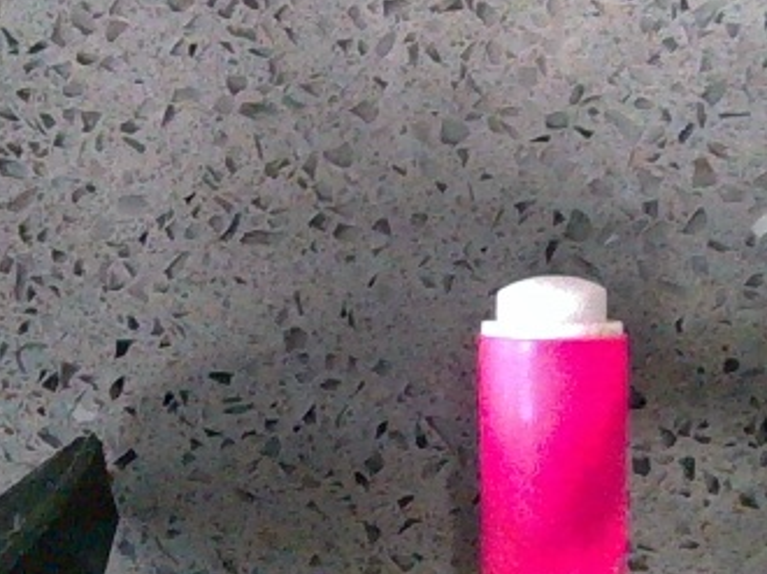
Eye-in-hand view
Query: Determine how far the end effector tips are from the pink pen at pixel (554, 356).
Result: 1.9 cm from the fingertips.
